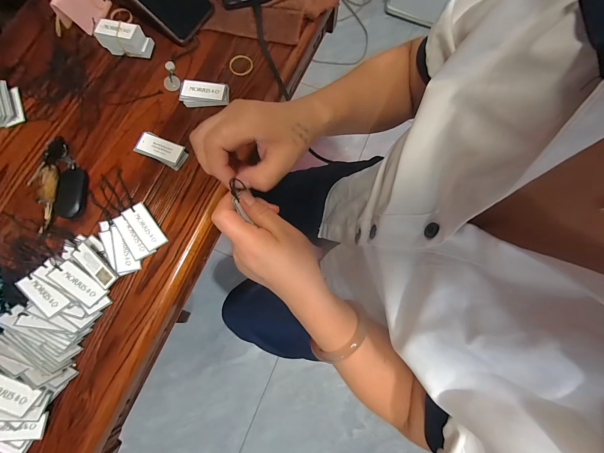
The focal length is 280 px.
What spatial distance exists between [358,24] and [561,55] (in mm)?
1396

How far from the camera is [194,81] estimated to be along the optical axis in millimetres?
369

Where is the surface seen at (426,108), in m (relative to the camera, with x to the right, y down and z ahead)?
(0.108, -0.102, 0.239)

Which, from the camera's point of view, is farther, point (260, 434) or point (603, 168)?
point (260, 434)

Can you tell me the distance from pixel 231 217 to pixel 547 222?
0.21 m

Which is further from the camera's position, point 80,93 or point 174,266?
point 80,93

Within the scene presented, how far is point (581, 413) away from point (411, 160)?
187 millimetres

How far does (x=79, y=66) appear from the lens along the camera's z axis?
1.308 ft

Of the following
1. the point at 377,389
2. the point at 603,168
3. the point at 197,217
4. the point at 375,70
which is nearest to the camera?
the point at 603,168

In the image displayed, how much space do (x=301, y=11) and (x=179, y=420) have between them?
1.26 m

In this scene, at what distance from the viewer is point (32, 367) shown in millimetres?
287

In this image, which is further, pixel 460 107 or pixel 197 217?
pixel 197 217

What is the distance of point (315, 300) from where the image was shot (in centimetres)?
25.0

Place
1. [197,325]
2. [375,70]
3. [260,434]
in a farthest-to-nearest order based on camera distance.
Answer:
[197,325]
[260,434]
[375,70]

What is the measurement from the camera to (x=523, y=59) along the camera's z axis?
0.592ft

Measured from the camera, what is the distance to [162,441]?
99.1 centimetres

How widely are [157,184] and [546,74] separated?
38.7 centimetres

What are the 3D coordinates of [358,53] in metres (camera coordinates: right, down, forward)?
(0.256, -0.780, 1.244)

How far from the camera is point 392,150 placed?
28.2cm

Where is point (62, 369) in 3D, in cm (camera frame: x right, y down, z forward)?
(-25.9, 15.4, 29.9)

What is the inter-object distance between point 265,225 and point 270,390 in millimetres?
971

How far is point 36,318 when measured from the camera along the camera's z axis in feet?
1.00

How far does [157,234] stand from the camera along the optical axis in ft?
1.11
